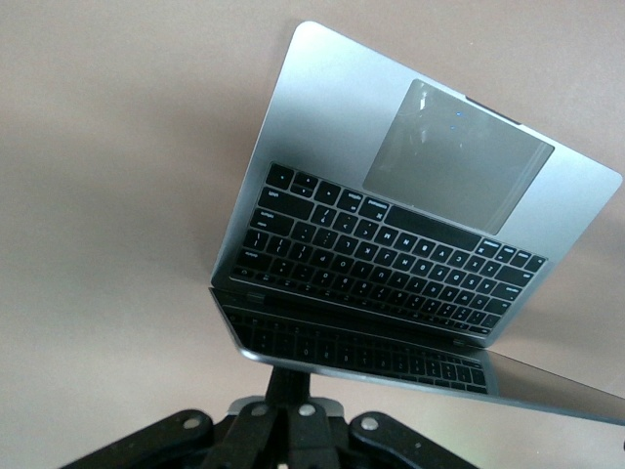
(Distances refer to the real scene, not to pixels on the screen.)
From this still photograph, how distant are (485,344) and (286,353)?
313 millimetres

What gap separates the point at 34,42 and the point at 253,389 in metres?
0.333

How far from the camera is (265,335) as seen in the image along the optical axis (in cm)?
18.1

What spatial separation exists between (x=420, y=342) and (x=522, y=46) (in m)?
0.248

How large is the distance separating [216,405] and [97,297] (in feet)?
0.552

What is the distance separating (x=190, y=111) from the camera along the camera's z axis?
0.249 meters

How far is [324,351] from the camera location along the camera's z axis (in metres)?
0.187

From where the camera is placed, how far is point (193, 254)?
11.86 inches

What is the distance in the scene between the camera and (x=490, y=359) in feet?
1.122

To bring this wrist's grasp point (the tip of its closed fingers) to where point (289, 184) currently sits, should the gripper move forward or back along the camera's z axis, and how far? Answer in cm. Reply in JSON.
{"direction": "forward", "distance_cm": 11.5}

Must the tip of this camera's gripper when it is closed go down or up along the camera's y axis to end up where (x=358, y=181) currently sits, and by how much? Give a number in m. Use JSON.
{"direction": "up", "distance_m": 0.106}

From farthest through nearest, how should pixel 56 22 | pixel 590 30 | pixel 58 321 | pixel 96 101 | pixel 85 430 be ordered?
pixel 85 430
pixel 58 321
pixel 590 30
pixel 96 101
pixel 56 22

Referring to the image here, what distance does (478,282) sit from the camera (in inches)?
14.00

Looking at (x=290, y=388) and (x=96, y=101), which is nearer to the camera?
(x=290, y=388)

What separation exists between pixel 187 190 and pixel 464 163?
8.29 inches

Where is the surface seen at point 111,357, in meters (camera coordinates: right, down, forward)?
(-0.185, 0.107, 0.340)

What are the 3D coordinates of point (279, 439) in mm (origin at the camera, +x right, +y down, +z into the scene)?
(-12, 66, 124)

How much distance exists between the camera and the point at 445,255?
33.3cm

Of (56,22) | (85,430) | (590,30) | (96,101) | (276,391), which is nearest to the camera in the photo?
(276,391)

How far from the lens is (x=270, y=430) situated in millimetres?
108

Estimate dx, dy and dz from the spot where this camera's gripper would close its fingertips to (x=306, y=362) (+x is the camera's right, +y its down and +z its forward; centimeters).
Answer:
(0.6, -1.0, -0.4)

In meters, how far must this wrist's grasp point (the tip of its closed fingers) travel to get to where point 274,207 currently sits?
0.150

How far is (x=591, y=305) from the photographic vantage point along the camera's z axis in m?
0.403

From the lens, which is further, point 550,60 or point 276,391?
point 550,60

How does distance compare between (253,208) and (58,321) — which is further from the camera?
(58,321)

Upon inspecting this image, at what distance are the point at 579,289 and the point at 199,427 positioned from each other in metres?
0.415

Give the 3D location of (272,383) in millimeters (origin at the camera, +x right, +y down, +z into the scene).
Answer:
(-16, 53, 139)
